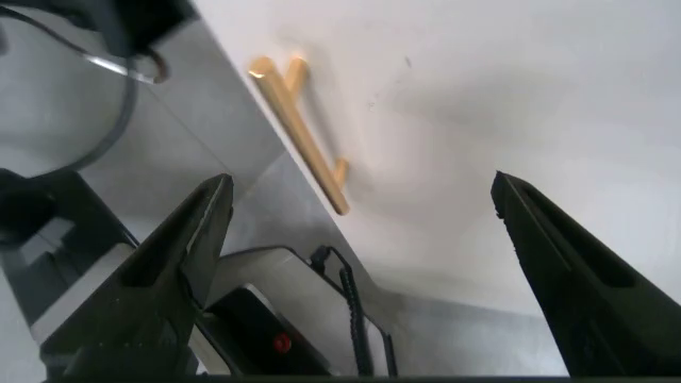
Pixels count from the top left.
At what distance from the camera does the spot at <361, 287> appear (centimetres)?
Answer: ~76.8 cm
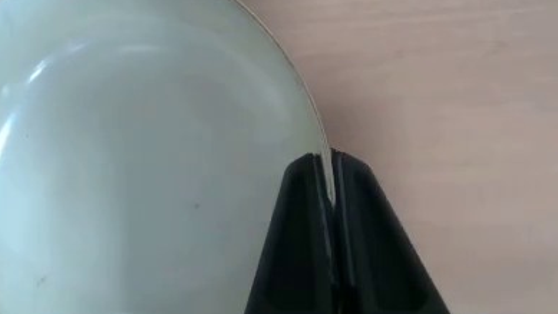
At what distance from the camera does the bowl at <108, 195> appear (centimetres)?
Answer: ~15.8 cm
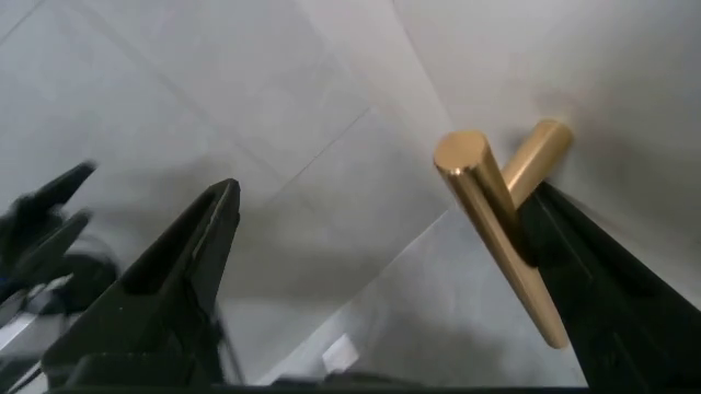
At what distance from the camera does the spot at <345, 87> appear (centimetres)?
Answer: ~58.7 cm
